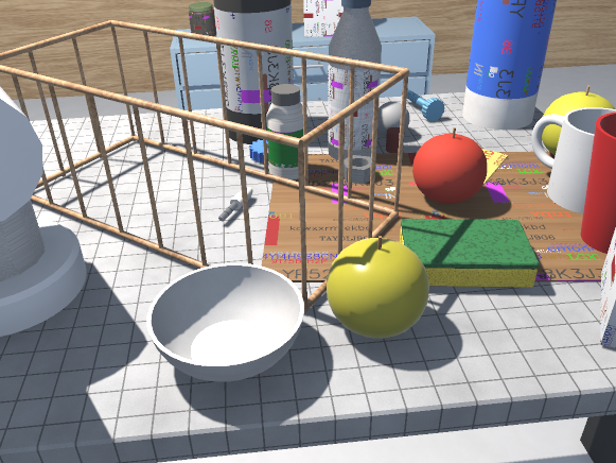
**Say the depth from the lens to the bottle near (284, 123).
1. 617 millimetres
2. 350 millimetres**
1

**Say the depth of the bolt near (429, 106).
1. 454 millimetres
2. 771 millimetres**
2

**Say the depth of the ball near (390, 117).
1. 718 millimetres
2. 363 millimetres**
1

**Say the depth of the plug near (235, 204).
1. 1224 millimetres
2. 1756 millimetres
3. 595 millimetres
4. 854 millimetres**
3

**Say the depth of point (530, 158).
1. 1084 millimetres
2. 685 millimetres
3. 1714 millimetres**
2

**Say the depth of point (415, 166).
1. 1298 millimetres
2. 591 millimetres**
2

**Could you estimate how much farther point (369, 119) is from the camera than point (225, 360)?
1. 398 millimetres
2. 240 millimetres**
2

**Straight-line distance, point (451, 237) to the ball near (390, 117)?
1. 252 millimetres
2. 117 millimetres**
1

